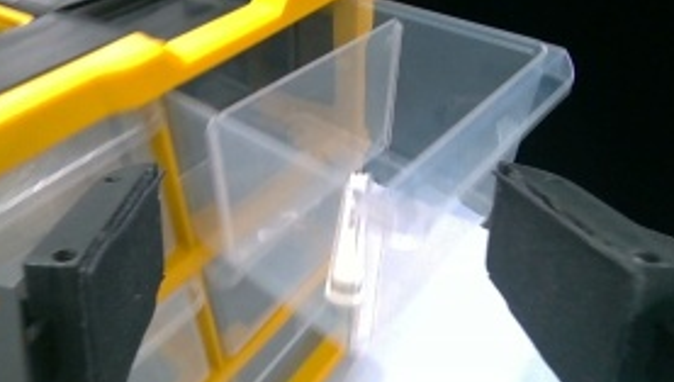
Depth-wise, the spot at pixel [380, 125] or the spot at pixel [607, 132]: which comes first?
spot at pixel [380, 125]

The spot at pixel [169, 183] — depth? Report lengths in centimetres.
20.5

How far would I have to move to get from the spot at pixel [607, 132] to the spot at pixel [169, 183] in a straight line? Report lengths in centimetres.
120.8

